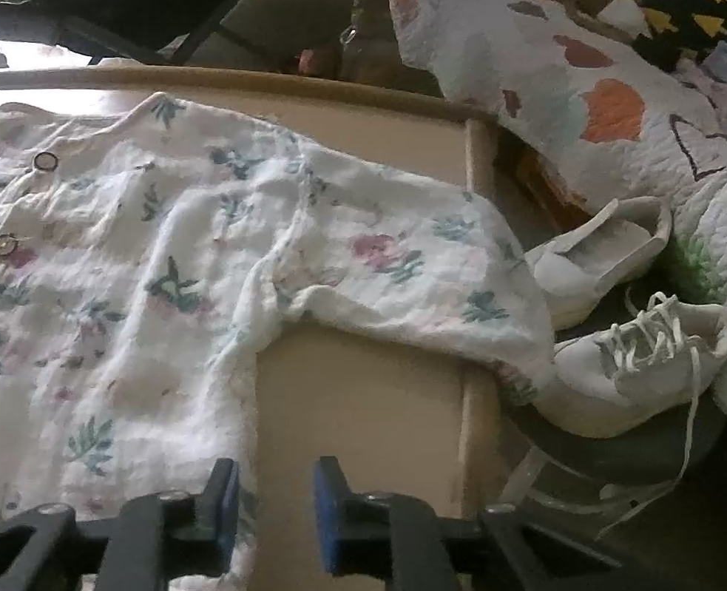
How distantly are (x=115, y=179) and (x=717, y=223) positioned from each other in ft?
1.82

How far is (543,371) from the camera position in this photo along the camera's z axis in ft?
0.76

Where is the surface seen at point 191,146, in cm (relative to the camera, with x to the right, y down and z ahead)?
(-9.7, -8.8, 30.2)

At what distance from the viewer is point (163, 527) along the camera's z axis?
7.8 cm

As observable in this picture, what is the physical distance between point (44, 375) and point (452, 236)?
198mm

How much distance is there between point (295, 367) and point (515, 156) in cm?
100.1

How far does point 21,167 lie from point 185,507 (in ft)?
0.93

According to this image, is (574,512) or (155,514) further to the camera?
(574,512)

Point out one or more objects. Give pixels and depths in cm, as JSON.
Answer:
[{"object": "patterned quilt", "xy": [618, 127], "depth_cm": 59.2}]

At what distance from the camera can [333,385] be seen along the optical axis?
214 mm

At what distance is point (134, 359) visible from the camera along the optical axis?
7.94 inches

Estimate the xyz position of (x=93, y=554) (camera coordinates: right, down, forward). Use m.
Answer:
(-0.043, 0.042, 0.074)

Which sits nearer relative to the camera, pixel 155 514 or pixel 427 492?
pixel 155 514

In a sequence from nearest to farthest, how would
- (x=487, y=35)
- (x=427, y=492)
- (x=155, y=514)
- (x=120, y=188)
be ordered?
(x=155, y=514), (x=427, y=492), (x=120, y=188), (x=487, y=35)

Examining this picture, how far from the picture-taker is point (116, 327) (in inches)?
8.42

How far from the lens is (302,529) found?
174 mm

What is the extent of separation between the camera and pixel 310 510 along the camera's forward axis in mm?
179

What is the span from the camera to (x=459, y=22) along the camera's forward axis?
2.689 ft
